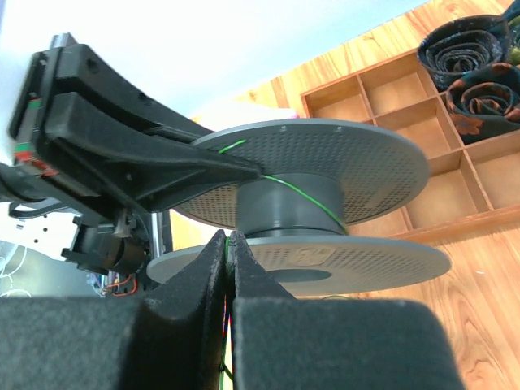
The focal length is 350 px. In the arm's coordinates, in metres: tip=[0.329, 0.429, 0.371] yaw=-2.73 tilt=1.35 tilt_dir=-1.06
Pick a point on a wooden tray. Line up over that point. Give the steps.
Wooden tray: pixel (507, 179)
Going straight down, the gripper lands at: (349, 322)
Gap right in the picture ≈ 0.211 m
Gap up in the picture ≈ 0.157 m
Picture right, in the arm's axes = (cos(yaw), sin(yaw)) = (cos(-2.73), sin(-2.73)) = (-0.916, -0.400)
Picture up, in the arm's axes = (-sin(yaw), cos(yaw)) = (0.400, -0.916)
Move = gap right · picture right + gap up · picture up = 0.211 · (-0.916, -0.400) + 0.157 · (0.400, -0.916) = (-0.130, -0.228) m
Goal = tip + move = (0.329, 0.429) + (-0.130, -0.228) = (0.199, 0.201) m
Length of the move = √((-0.130)² + (-0.228)²) = 0.262 m
Lined up already (within 0.02 m)? 0.262 ≥ 0.02, so no
